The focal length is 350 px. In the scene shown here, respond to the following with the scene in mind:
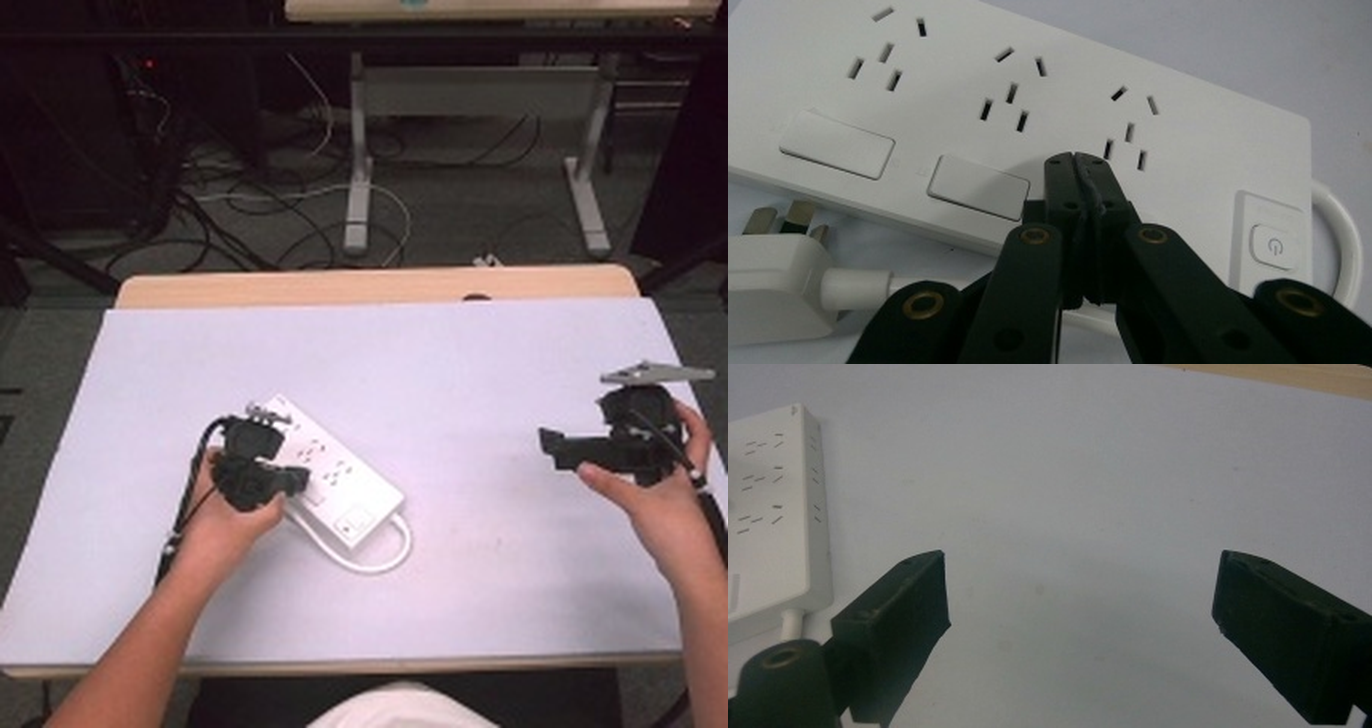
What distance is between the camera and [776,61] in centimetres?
10.6

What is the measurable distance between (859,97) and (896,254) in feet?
0.174

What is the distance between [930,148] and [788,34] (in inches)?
2.34

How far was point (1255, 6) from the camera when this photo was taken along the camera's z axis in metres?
0.189

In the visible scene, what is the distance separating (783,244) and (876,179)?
28 millimetres

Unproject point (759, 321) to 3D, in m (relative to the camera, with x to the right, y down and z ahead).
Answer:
(-0.077, 0.037, 0.090)

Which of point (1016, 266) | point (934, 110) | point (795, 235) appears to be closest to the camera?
point (1016, 266)

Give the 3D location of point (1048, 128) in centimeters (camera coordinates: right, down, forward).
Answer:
(-0.1, -1.8, 11.6)

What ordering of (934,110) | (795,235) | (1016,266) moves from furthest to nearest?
(934,110) > (795,235) > (1016,266)

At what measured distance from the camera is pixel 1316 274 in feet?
0.490

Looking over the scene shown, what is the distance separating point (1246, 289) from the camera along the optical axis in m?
0.113

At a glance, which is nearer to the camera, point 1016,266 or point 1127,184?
point 1016,266

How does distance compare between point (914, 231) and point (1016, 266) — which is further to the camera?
point (914, 231)

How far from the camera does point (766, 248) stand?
8.5cm

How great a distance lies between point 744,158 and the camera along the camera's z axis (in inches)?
3.83

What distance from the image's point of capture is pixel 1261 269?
0.116 m

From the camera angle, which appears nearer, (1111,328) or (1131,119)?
(1111,328)

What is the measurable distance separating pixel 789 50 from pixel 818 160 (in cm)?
3.9

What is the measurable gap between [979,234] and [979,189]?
0.014 meters

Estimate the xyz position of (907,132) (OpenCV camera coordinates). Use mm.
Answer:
(-44, -15, 107)

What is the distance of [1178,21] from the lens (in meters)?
0.175

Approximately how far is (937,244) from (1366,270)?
0.186 metres

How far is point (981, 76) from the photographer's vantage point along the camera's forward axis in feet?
0.384
